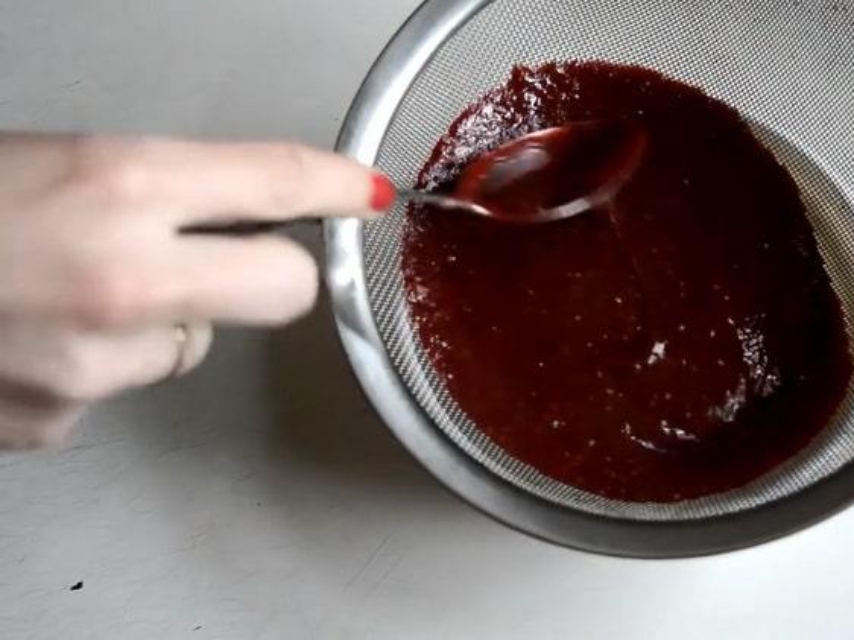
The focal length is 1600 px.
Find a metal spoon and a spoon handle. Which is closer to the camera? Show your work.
Metal spoon: pixel (520, 180), depth ≈ 47.6 cm
Spoon handle: pixel (316, 221), depth ≈ 40.4 cm
Compare the depths: 40.4 < 47.6
Answer: spoon handle
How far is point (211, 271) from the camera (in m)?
0.35
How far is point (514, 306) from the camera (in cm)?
46.1
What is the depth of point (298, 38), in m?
0.50
